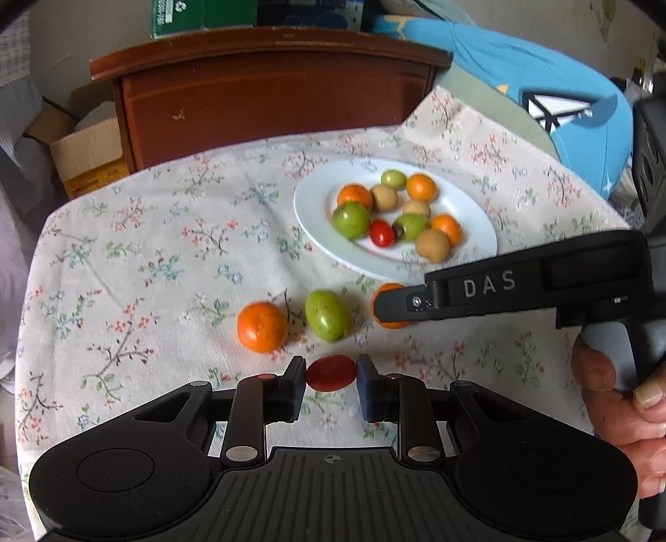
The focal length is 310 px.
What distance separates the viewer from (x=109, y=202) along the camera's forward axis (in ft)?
0.899

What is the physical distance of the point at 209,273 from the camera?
0.228 m

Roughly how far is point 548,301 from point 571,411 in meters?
0.175

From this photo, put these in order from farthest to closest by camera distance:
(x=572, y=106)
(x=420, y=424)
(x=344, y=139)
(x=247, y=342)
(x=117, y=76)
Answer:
1. (x=344, y=139)
2. (x=572, y=106)
3. (x=117, y=76)
4. (x=247, y=342)
5. (x=420, y=424)

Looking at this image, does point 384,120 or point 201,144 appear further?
point 384,120

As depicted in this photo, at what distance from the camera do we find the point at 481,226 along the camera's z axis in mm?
293

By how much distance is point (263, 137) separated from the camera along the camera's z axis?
0.363 metres

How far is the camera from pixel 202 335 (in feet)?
0.631

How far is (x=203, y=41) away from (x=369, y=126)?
0.277 m

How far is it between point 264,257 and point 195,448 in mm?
195

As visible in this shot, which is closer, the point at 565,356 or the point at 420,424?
the point at 420,424

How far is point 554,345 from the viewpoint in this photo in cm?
21.2

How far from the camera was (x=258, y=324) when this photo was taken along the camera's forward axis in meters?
0.176

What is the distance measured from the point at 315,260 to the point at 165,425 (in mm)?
196

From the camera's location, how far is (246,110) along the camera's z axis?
0.323 meters

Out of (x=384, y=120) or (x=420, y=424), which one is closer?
(x=420, y=424)

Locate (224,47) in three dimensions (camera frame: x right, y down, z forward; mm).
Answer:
(-114, -252, 237)

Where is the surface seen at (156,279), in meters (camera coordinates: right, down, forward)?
(-0.141, -0.008, 0.219)

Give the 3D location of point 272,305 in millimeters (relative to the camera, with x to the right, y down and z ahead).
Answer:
(-37, 10, 186)

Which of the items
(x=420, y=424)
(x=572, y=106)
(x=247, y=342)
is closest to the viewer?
(x=420, y=424)

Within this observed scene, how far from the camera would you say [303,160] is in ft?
1.136

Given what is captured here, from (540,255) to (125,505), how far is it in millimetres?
117

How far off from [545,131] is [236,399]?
0.424 m
